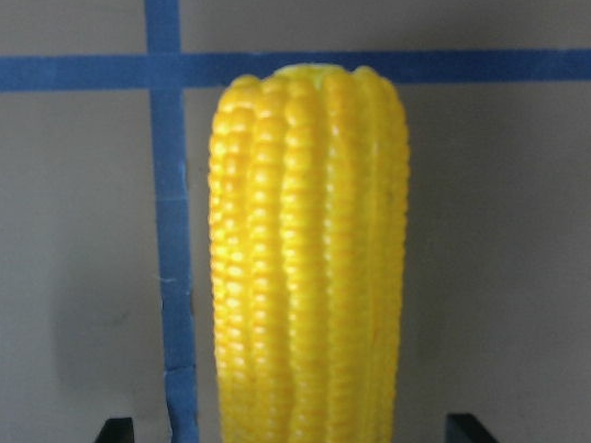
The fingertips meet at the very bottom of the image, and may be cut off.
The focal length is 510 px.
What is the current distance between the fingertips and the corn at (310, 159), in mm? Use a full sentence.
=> The distance separating the corn at (310, 159) from the fingertips is 90 mm.
